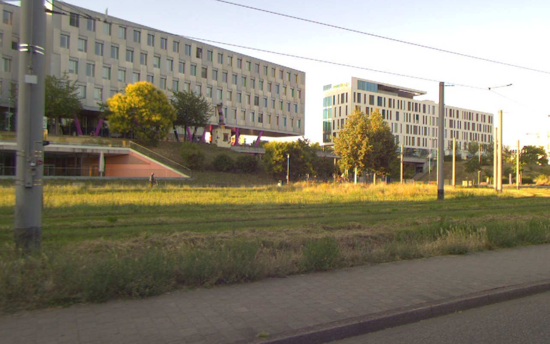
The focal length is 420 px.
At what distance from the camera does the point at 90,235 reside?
326 inches

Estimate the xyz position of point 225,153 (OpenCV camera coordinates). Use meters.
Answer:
(-7.18, -2.56, 62.94)

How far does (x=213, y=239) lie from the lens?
8.06 metres

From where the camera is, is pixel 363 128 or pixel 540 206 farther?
pixel 363 128

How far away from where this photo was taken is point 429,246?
7621 millimetres

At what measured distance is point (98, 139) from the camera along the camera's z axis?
59908mm

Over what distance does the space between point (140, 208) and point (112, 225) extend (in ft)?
14.2

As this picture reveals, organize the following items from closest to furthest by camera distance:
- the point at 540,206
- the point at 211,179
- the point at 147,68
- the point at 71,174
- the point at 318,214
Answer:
the point at 318,214 → the point at 540,206 → the point at 71,174 → the point at 211,179 → the point at 147,68

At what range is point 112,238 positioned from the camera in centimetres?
806

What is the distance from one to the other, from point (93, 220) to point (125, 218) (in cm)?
73

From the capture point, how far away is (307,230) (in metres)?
9.55

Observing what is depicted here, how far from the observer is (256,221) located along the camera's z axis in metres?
10.5

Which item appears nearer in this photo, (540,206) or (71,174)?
(540,206)

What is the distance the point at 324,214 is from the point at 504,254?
5.89 meters

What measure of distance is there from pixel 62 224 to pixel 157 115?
5261cm

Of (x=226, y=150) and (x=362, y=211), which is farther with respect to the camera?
(x=226, y=150)

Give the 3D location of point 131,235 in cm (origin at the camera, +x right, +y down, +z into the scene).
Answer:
(-274, 116, 830)

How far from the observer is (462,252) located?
7433mm

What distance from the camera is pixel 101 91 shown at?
243 feet

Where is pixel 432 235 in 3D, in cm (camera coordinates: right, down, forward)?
(371, 145, 979)

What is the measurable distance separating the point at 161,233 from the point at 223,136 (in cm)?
6455

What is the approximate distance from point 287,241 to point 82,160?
6225cm

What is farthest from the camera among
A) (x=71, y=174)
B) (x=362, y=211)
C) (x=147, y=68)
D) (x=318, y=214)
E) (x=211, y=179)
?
(x=147, y=68)
